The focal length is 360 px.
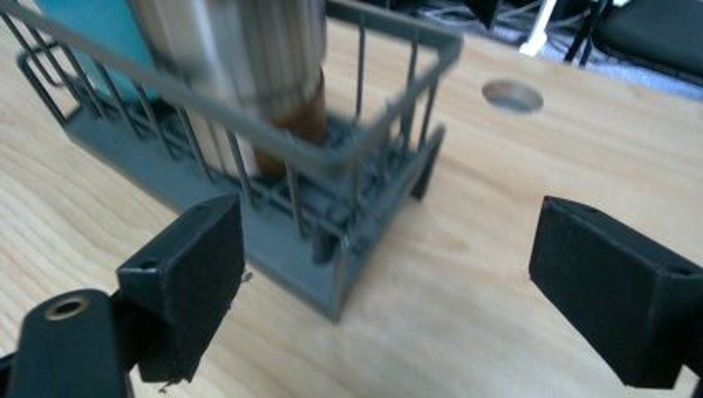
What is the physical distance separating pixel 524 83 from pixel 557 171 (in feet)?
0.356

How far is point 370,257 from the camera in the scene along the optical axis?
0.638 feet

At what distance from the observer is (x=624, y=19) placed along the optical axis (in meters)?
0.793

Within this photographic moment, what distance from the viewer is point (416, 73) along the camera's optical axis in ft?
1.047

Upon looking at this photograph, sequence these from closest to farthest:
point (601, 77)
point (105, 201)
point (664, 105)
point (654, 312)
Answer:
point (654, 312) < point (105, 201) < point (664, 105) < point (601, 77)

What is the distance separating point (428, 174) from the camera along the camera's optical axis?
20.0 cm

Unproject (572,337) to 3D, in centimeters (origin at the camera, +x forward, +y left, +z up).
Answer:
(16.8, -10.4, -6.5)

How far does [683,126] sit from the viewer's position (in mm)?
275

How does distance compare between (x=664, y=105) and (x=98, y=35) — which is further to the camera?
(x=664, y=105)

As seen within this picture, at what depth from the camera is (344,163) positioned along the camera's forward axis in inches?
3.79

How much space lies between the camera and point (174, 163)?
21.1 centimetres

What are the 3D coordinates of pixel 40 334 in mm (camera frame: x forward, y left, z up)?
(52, 45, -20)

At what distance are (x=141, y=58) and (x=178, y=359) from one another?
0.570 ft

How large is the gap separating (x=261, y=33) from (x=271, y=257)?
10.1 centimetres

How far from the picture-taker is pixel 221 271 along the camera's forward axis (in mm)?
80

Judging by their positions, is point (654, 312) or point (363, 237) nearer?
point (654, 312)

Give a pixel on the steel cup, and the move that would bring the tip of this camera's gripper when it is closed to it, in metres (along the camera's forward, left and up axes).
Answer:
(249, 57), offset (0.015, 0.045, 0.057)

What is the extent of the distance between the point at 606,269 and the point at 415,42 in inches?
4.60
